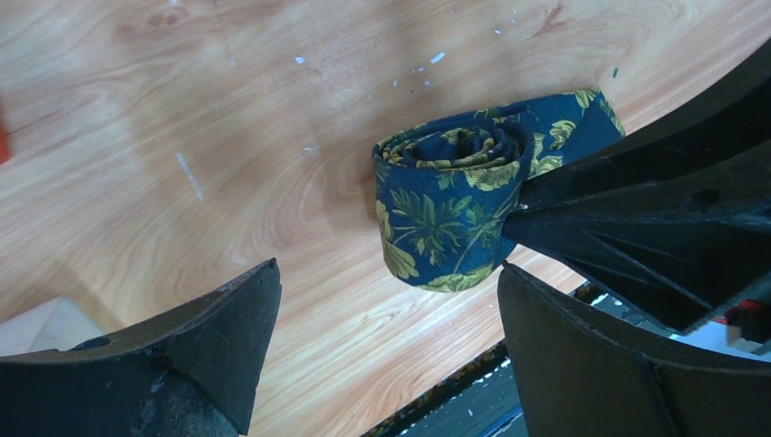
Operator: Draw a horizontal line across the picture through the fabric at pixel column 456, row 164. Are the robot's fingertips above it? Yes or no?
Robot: no
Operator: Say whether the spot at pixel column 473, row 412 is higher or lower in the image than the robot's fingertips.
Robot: lower
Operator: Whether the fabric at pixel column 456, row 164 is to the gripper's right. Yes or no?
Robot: yes
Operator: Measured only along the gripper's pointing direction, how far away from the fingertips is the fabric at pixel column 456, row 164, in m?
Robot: 0.041 m
